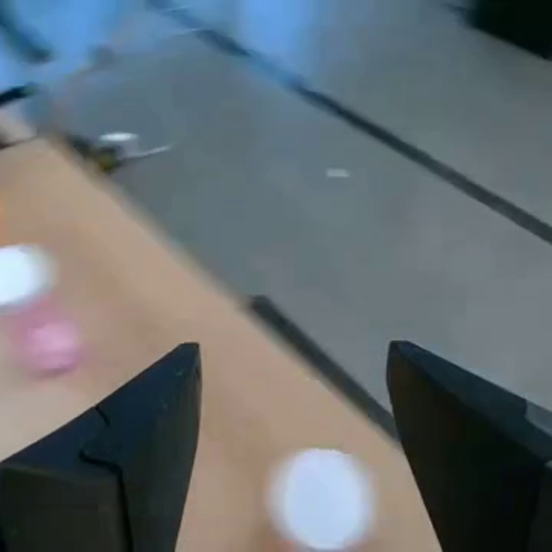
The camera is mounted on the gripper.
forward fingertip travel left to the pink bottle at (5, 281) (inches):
2.6
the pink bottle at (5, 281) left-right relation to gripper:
left
